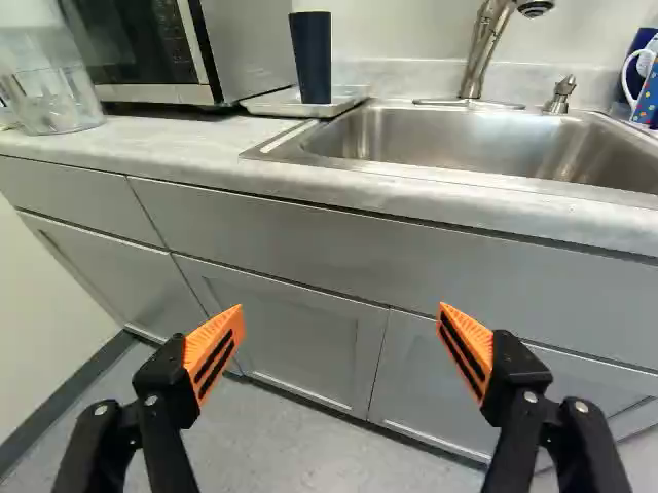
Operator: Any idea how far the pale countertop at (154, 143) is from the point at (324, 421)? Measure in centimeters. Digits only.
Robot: 87.5
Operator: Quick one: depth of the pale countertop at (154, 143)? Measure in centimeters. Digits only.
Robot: 44.4
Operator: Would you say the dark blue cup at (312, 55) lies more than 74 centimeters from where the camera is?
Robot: Nope.
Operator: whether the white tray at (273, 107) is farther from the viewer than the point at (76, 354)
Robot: Nope.
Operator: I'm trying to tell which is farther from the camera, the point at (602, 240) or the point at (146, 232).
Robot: point at (146, 232)
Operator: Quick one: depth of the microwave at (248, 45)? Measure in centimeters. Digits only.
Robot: 50.5
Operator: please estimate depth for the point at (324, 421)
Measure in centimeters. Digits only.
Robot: 79.8
